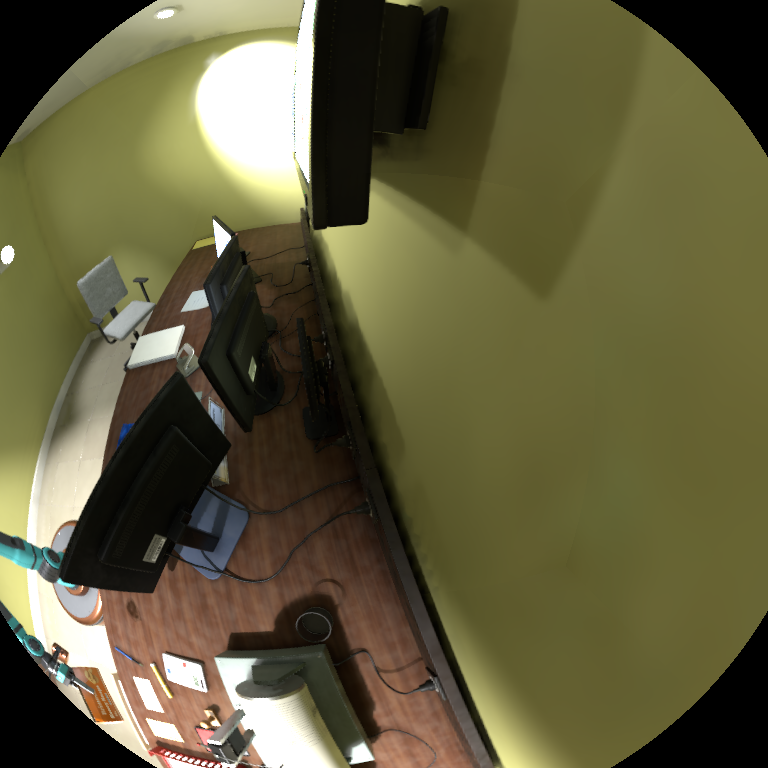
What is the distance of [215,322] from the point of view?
1.855 ft

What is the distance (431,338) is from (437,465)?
7.38 inches

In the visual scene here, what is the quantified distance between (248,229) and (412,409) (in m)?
2.464

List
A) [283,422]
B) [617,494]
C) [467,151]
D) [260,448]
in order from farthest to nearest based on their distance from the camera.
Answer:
1. [283,422]
2. [260,448]
3. [467,151]
4. [617,494]

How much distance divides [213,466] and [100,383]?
2.494 m

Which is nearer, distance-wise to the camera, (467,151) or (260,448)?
(467,151)

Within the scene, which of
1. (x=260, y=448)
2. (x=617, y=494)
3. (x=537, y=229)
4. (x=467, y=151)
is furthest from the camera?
(x=260, y=448)

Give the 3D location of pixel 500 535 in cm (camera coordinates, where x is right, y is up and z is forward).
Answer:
(12.9, -16.8, 24.6)

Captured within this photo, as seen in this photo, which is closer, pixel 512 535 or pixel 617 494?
pixel 617 494

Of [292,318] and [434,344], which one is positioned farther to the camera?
[292,318]

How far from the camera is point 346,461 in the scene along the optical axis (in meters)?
0.802

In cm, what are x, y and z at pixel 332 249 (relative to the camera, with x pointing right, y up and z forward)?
(-20.6, 53.7, 96.8)

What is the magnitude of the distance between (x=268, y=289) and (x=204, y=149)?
1607 millimetres

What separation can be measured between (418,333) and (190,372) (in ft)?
3.295

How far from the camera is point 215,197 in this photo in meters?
1.609

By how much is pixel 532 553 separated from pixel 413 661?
621 millimetres

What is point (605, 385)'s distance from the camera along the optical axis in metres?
0.125

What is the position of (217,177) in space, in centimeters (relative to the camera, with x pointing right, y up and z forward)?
(-140.2, 173.9, 147.7)

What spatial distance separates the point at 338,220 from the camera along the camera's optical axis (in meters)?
0.169

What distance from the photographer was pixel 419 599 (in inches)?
17.92

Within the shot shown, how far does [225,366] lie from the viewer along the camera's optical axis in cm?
58.5

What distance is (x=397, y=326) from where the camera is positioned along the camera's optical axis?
17.71 inches

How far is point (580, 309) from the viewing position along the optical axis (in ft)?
0.439
